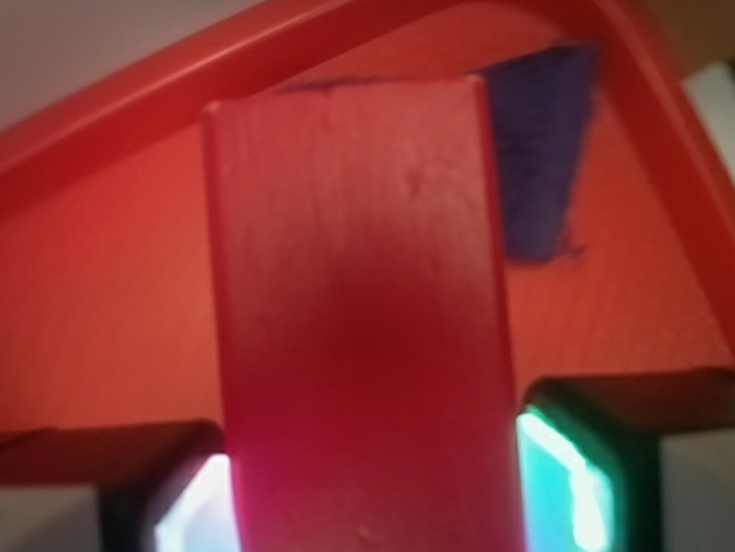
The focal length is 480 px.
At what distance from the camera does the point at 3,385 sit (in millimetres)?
157

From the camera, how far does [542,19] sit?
17.3cm

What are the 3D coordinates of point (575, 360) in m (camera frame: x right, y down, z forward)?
(0.074, 0.030, 0.167)

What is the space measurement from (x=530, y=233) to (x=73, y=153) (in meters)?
0.157

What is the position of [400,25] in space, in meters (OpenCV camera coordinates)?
(0.012, -0.090, 0.170)

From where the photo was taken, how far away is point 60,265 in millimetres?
161

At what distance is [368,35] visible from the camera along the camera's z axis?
0.168 m

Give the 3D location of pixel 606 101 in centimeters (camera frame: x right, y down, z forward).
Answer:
(8.7, -6.4, 17.1)

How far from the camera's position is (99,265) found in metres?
0.162

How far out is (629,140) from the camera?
0.562 feet

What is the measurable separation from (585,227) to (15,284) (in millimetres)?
200

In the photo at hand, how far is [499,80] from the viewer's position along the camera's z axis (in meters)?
0.167

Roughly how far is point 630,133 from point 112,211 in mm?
186

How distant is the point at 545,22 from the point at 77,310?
0.643 ft

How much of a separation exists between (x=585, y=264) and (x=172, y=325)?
145 millimetres

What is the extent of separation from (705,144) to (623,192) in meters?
0.030

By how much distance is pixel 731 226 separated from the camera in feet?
0.509

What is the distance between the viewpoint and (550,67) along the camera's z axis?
16.9cm
